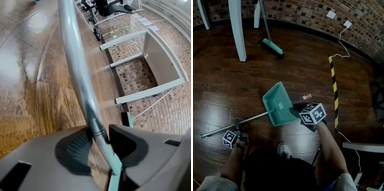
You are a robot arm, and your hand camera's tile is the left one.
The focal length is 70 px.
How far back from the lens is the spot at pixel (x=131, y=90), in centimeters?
101.6 cm

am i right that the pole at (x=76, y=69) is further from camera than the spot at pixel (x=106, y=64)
no

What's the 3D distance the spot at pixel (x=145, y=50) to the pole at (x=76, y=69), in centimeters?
126.8 cm

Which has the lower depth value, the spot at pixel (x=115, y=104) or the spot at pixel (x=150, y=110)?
the spot at pixel (x=115, y=104)

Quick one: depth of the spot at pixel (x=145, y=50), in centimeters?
75.3 cm

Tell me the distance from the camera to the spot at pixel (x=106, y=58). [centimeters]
102.3 cm

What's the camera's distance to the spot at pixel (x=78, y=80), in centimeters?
6.8 cm

